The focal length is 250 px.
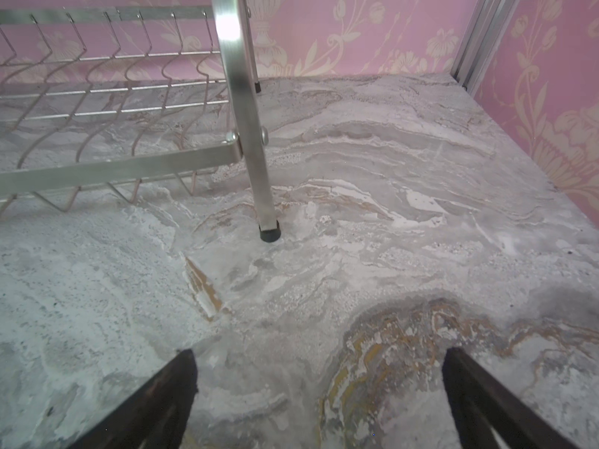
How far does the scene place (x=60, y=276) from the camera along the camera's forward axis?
0.614 ft

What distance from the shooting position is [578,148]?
25.2 cm

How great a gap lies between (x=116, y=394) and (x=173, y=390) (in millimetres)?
89

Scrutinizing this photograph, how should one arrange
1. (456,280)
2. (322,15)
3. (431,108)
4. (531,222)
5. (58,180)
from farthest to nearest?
(322,15) → (431,108) → (531,222) → (456,280) → (58,180)

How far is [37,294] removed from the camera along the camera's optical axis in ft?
0.591

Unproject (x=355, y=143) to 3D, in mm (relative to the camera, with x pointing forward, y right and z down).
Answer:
(269, 61, -82)

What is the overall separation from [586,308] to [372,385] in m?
0.156

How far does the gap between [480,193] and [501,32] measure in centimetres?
28.3

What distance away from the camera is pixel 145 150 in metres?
0.270

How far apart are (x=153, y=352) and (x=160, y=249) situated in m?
0.070

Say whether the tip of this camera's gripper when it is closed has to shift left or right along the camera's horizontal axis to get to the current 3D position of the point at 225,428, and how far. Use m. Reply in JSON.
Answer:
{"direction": "left", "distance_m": 0.043}

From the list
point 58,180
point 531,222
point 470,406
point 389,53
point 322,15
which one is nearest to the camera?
point 470,406

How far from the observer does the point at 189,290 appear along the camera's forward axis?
0.580 feet

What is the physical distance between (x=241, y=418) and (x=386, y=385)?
78mm

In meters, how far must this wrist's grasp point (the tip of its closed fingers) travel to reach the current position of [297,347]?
0.061

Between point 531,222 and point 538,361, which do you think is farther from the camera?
point 531,222

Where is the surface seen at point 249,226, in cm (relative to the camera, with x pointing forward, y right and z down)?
(20.7, -3.9, 0.2)

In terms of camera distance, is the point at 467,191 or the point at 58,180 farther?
the point at 467,191

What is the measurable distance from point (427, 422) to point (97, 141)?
365 millimetres

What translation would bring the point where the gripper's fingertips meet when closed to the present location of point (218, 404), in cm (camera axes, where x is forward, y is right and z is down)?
(4.3, -4.8, 4.0)

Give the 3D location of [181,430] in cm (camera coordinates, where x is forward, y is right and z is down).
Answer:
(8.9, -3.9, 6.5)

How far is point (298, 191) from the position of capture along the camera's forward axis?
0.748 feet

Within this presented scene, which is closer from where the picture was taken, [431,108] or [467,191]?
[467,191]

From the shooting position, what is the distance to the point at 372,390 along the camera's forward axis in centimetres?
13.7

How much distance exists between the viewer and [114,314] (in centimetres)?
17.0

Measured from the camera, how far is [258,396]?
0.139 m

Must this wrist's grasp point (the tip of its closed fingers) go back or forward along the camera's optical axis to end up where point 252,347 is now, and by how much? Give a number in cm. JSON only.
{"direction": "forward", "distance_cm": 5.9}
